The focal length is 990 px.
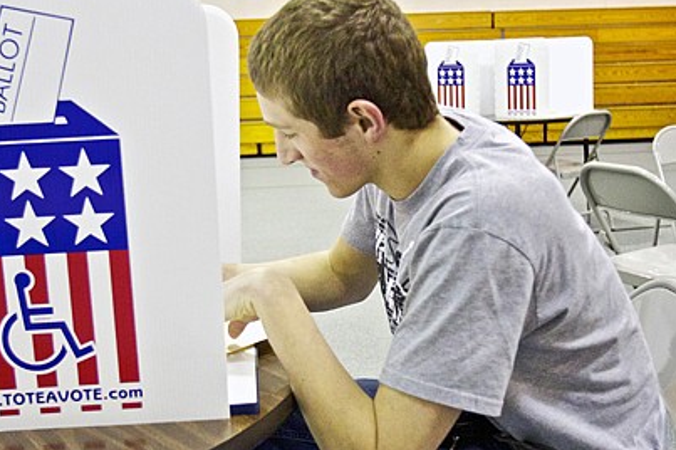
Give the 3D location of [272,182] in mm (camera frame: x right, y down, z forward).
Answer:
(-553, -360, 8396)

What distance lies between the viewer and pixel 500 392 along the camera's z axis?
109 cm

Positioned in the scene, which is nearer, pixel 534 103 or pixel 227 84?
pixel 227 84

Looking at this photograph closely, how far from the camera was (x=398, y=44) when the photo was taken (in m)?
1.16

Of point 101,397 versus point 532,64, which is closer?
point 101,397

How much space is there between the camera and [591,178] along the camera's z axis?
3.22m

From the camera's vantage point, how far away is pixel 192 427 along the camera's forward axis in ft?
3.35

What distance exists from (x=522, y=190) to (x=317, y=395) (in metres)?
0.33

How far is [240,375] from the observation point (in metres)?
1.14

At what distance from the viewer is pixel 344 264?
158 cm

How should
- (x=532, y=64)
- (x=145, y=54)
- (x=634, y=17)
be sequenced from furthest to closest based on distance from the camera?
(x=634, y=17)
(x=532, y=64)
(x=145, y=54)

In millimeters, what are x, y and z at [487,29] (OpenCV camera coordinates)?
(1496, -1957, 10067)

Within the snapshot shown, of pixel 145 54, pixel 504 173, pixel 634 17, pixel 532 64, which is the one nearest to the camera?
pixel 145 54

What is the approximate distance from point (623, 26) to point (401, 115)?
9.59 m

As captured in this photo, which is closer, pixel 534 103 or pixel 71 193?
pixel 71 193

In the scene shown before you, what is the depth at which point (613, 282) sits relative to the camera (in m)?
1.24

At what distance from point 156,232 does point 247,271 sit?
0.33 m

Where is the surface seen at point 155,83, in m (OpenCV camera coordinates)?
(-0.17, -0.13, 0.94)

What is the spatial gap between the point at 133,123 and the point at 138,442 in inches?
12.5

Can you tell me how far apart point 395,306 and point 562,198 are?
0.29 metres

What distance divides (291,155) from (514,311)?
349 millimetres

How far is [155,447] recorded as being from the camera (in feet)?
3.20

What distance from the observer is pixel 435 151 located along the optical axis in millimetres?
1233
